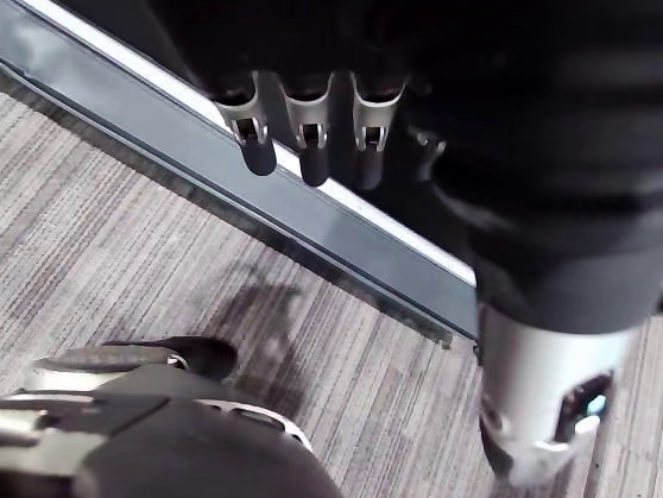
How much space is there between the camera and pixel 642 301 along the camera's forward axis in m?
0.068

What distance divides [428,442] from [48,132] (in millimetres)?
754

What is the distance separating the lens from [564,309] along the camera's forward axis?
6.8cm

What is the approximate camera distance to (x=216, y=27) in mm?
75

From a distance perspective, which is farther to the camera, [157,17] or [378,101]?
[378,101]

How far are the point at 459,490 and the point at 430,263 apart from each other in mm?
398

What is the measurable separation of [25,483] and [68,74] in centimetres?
49.3

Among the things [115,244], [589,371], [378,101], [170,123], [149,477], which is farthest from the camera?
[115,244]

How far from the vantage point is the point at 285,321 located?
1.875 feet

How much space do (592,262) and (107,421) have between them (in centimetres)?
16.7

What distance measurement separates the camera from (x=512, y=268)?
0.223 ft

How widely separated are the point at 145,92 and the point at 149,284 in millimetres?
256

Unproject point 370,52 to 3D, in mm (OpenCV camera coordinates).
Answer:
(7, -36, 67)

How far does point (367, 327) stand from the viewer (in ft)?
1.977

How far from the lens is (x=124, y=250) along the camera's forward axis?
53.8 cm

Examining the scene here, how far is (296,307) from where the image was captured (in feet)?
1.903

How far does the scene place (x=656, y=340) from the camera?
0.768 m

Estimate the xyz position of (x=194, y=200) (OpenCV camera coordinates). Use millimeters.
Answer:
(-213, -75, 578)

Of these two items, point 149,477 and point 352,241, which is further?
point 352,241

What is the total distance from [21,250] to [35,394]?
0.432 meters

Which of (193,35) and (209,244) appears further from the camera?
(209,244)

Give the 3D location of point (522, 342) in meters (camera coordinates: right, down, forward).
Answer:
(0.043, 0.021, 0.078)

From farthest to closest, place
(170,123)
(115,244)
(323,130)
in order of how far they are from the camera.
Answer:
(115,244) → (170,123) → (323,130)
